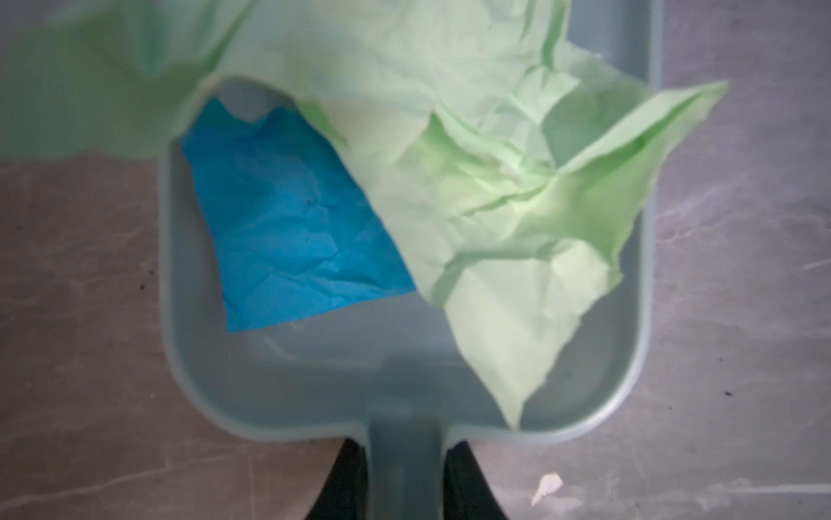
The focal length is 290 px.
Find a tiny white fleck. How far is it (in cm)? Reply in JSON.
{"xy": [546, 486], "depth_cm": 10.3}
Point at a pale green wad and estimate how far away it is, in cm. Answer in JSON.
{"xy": [472, 180], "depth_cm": 6.0}
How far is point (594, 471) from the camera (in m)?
0.103
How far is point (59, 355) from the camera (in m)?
0.097
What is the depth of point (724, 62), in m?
0.088
